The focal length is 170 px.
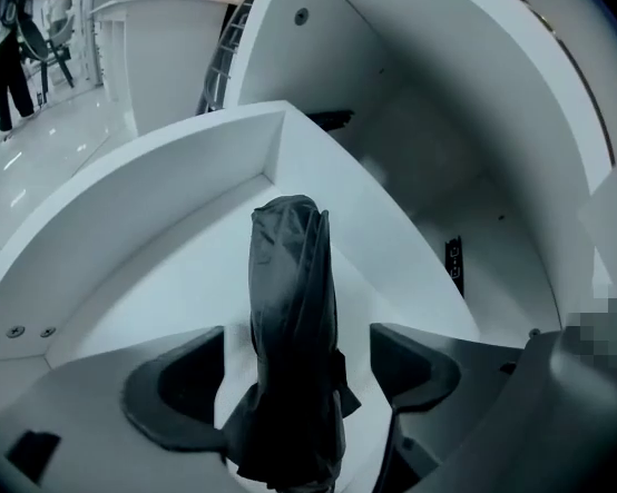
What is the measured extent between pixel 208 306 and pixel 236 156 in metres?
0.120

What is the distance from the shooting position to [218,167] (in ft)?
0.370

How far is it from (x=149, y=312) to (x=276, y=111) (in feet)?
0.597

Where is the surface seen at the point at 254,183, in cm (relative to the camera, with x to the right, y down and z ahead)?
(-5.5, -6.6, 16.3)

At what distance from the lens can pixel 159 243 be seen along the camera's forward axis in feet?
0.346

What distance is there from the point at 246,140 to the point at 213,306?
0.131m

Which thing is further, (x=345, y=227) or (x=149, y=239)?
(x=345, y=227)

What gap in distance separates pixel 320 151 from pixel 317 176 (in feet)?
0.070

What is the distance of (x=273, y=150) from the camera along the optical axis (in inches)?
5.78

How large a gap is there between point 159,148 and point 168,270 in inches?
3.40

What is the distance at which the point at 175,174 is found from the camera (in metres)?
0.085

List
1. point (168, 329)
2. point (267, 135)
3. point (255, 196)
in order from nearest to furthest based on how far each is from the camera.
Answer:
1. point (168, 329)
2. point (267, 135)
3. point (255, 196)

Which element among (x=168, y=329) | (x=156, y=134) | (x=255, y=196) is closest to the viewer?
(x=156, y=134)

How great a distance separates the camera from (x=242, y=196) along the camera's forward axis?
151 millimetres

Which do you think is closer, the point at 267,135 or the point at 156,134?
the point at 156,134

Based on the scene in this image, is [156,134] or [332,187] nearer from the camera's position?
[156,134]

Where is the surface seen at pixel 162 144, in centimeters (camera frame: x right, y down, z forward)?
(-7.8, -5.6, 6.3)

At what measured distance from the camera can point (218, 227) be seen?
0.431 feet

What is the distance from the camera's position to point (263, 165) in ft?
0.525

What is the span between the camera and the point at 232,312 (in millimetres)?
114

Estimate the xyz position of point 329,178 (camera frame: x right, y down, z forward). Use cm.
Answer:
(1.8, -5.9, 14.0)

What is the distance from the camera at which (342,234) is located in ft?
0.534

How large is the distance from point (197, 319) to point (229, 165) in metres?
0.124
